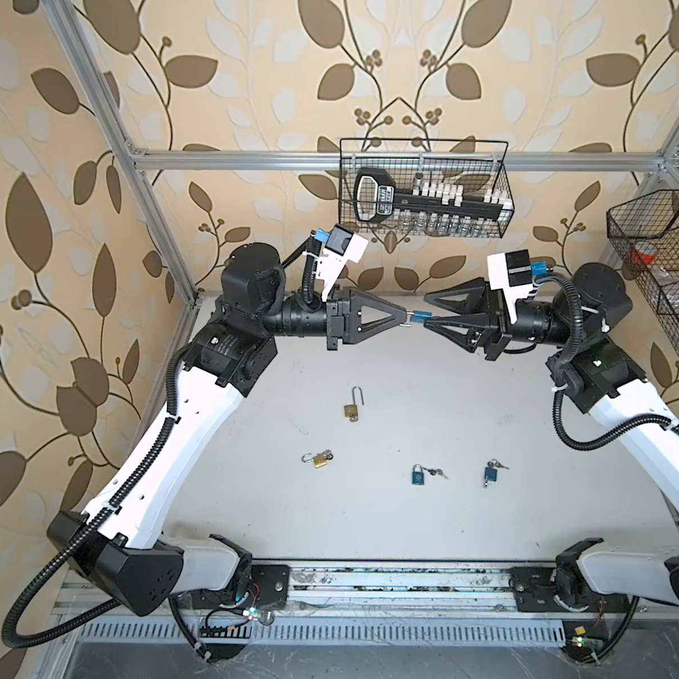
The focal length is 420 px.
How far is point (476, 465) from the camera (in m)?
0.893
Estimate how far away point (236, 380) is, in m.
0.462
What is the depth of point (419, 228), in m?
0.903
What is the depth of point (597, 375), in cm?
49.4
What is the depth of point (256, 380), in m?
0.509
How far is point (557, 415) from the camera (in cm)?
51.1
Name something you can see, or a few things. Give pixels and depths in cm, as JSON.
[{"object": "small brass padlock", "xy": [319, 459], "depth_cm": 90.4}, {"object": "open brass padlock", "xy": [351, 411], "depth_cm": 98.4}]
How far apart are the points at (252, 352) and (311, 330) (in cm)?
8.4
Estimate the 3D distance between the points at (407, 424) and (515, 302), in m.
0.519
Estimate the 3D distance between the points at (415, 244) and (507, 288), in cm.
68.4
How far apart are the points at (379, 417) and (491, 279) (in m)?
0.580
